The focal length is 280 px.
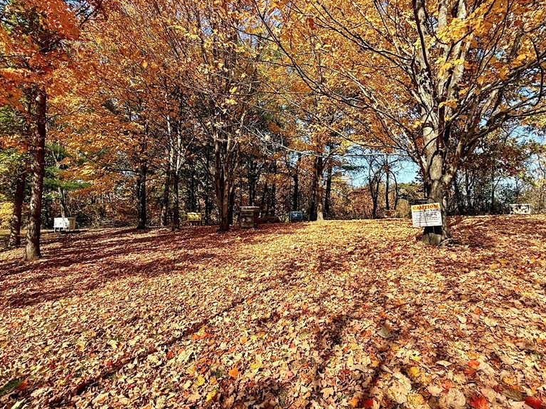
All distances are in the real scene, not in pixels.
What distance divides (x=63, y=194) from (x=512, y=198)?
3337 centimetres

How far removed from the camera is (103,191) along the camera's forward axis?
21.7 meters

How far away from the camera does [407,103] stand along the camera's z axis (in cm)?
762

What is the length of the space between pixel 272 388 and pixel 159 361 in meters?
1.64

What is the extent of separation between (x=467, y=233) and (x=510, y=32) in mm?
4216

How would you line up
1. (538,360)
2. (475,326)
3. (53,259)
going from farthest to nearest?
(53,259), (475,326), (538,360)

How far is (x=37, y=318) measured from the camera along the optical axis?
5413 mm

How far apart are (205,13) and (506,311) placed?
1037 centimetres

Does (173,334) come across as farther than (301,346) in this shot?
Yes

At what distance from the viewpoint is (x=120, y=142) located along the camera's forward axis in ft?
56.7

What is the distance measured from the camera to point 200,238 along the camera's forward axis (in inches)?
461

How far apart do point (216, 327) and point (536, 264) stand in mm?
5110

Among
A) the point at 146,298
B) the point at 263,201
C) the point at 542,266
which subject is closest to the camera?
the point at 542,266

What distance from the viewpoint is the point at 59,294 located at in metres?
6.59

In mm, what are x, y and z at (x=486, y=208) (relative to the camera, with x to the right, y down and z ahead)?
(15347, 257, 18674)

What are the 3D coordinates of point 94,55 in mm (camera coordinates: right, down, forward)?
(-5575, -4739, 9356)

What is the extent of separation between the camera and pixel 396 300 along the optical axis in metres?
3.96

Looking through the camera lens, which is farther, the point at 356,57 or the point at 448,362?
the point at 356,57

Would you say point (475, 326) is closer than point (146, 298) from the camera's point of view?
Yes

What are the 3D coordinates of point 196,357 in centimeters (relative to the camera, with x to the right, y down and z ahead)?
(-94, 195, 366)

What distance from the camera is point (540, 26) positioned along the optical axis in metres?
3.76

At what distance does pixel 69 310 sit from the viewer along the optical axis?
562cm

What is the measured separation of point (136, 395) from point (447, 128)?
6767 millimetres
